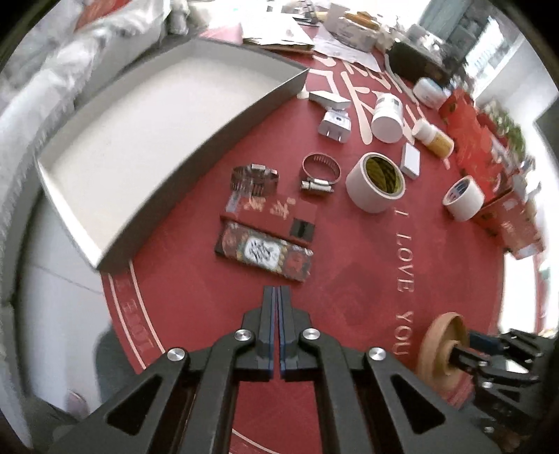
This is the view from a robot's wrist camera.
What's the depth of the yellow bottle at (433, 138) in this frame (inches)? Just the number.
8.4
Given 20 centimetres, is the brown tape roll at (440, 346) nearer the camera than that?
Yes
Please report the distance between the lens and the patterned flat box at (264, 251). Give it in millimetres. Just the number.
152
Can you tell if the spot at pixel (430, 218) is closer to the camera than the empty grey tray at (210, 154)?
No
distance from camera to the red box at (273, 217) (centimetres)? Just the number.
16.1
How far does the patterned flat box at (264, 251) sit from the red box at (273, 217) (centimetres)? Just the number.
2.8
